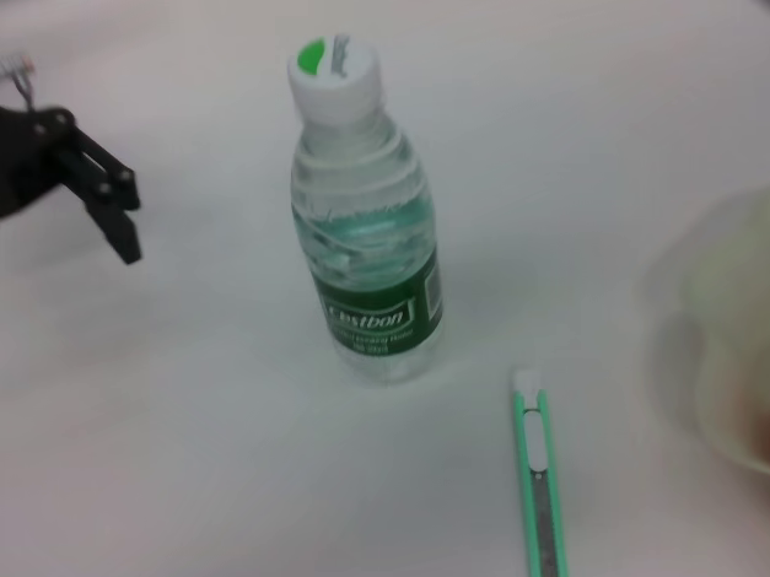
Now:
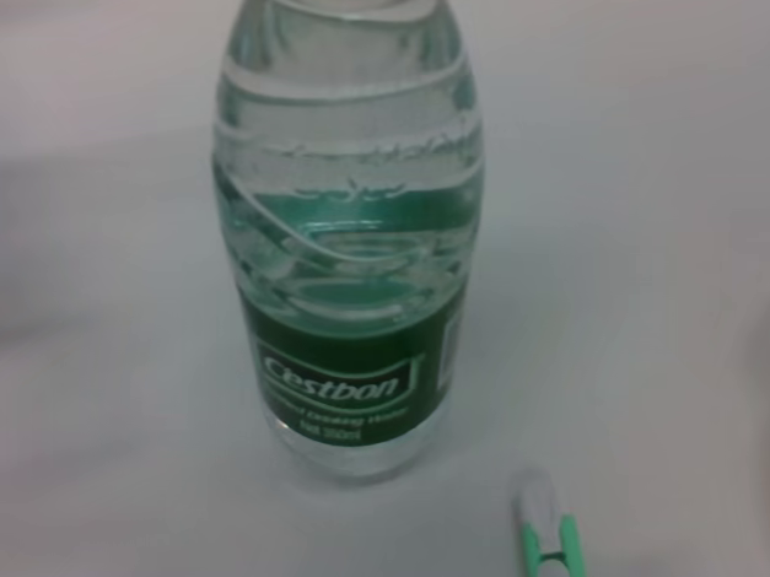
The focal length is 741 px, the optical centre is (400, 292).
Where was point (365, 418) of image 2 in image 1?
[388, 337]
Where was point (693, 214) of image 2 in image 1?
[618, 190]
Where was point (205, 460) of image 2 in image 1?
[300, 377]
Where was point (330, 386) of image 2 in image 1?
[365, 319]
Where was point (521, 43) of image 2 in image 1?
[497, 71]
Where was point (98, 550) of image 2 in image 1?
[245, 430]
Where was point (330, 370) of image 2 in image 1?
[364, 309]
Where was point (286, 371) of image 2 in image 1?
[341, 313]
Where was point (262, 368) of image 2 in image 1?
[328, 315]
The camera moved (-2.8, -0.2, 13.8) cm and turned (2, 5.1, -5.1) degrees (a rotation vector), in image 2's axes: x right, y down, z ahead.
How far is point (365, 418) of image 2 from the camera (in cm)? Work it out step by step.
In image 1: (388, 337)
Lens distortion: small
Corrected for the turn = (388, 337) rotated by (-2, -5.1, 5.1) degrees = (317, 359)
Parallax in y = 359 − 418 = -59 px
Pixels from centre = 359 − 292 = 67 px
Depth = (focal length × move down − pixels from centre × move ahead) ÷ parallax = (741 × (-0.2) − 67 × 13.8) ÷ (-59) = (-148.2 − 924.6) ÷ (-59) = -1072.8 ÷ (-59) = 18.2 cm
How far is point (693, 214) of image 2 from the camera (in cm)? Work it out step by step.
In image 1: (618, 190)
Lens distortion: small
Corrected for the turn = (618, 190) rotated by (-2, -5.1, 5.1) degrees = (554, 235)
Parallax in x = 554 − 693 = -139 px
Pixels from centre = 554 − 400 = 154 px
Depth = (focal length × move right − pixels from centre × move ahead) ÷ parallax = (741 × (-2.8) − 154 × 13.8) ÷ (-139) = (-2074.8 − 2125.2) ÷ (-139) = -4200 ÷ (-139) = 30.2 cm
